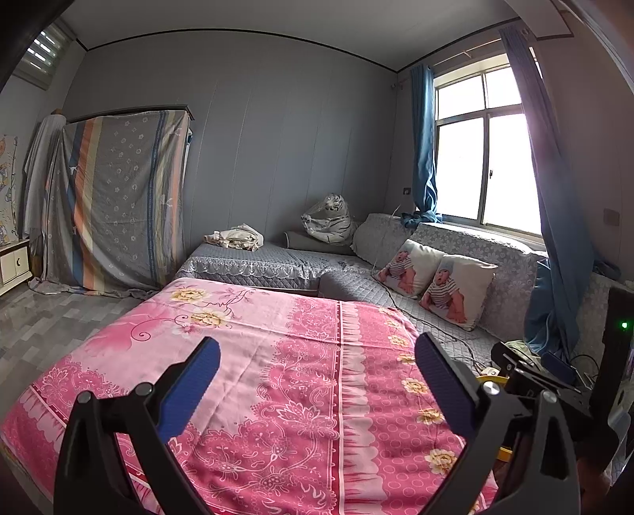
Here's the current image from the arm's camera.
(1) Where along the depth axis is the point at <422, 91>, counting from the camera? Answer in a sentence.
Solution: Seen from the camera, the point at <422, 91> lies at a depth of 5.9 ft.
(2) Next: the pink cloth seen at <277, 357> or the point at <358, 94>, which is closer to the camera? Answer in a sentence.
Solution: Comparing the pink cloth seen at <277, 357> and the point at <358, 94>, the smaller distance from the camera belongs to the pink cloth seen at <277, 357>.
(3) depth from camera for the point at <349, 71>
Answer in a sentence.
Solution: The image puts the point at <349, 71> at a depth of 7.4 ft.
